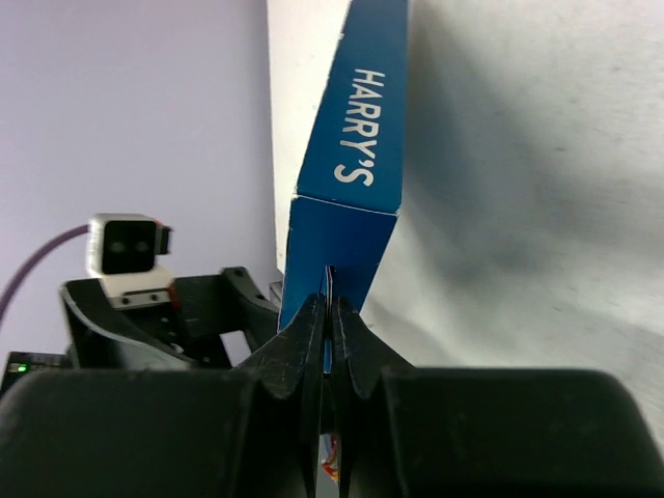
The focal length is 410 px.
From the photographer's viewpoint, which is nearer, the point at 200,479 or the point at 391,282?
the point at 200,479

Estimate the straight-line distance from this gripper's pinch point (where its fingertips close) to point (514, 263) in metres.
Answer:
0.106

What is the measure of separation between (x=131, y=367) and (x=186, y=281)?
9.6 cm

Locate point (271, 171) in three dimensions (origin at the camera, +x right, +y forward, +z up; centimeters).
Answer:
(-9.5, 66.4, 12.3)

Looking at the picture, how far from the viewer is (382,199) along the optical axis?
0.124m

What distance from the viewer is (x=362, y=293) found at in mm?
150

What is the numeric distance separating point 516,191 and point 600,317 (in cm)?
6.6

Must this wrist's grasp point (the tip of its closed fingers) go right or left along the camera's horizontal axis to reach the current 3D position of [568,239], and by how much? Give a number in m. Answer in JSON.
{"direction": "right", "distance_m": 0.103}

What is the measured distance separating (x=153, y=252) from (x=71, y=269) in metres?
0.354

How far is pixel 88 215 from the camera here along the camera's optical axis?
1.888ft

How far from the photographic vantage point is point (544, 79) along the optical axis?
0.173m

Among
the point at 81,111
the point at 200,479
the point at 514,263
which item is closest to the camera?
the point at 200,479

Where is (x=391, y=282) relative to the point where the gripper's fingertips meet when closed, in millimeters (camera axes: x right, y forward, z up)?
(50, 166, -8)

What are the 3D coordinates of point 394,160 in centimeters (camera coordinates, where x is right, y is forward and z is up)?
(2.1, 13.4, 2.9)

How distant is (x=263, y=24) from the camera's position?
1.993 feet

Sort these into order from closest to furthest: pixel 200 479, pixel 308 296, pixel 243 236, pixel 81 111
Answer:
pixel 200 479 → pixel 308 296 → pixel 81 111 → pixel 243 236

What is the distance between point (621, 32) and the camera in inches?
5.60

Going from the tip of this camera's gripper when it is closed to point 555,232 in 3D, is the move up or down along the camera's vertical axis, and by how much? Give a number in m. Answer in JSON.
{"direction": "up", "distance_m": 0.025}

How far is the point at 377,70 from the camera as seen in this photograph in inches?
6.61

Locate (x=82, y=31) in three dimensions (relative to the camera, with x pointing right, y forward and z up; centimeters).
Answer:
(-32.2, 52.5, 28.1)

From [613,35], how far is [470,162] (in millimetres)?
85

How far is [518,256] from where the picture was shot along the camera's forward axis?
196 millimetres

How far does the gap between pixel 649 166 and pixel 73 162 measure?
0.627 metres

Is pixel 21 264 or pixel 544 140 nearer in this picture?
pixel 544 140

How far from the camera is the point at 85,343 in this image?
0.235m

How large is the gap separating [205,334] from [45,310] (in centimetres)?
43.1
